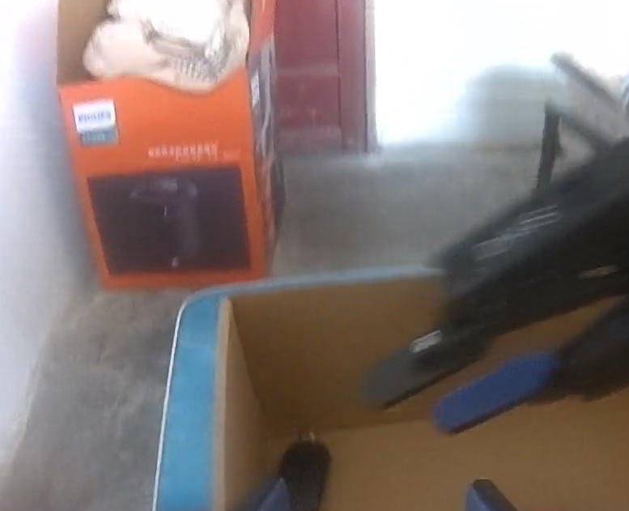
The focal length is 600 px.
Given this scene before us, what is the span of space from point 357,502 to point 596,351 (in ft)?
0.56

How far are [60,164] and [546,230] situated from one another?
4.519 ft

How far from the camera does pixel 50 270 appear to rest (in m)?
1.26

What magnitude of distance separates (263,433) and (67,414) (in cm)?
86.0

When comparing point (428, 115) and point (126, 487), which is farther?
point (428, 115)

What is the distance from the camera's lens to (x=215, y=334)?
282 mm

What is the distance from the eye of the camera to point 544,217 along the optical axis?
5.96 inches

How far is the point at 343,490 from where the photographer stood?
0.32 m

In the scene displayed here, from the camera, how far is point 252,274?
1.36 m

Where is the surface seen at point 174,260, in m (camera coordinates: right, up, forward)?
(-0.315, -0.006, 1.349)

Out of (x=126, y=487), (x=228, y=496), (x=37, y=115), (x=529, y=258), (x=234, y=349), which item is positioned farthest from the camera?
(x=37, y=115)

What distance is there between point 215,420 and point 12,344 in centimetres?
100.6

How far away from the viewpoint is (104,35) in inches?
45.17

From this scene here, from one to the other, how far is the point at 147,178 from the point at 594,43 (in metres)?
1.47

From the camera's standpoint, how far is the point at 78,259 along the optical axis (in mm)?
1413

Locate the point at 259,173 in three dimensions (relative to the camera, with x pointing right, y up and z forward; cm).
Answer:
(-11.8, 17.6, 129.3)

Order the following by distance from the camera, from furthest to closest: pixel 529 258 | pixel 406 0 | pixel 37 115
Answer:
pixel 406 0
pixel 37 115
pixel 529 258

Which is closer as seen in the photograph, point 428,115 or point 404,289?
point 404,289

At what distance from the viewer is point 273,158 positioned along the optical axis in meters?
1.47

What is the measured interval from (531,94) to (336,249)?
38.08 inches

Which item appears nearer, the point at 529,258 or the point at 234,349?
the point at 529,258

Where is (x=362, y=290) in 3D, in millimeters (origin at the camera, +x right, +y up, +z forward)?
(25, -18, 315)

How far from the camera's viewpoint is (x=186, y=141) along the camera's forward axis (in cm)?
119.8
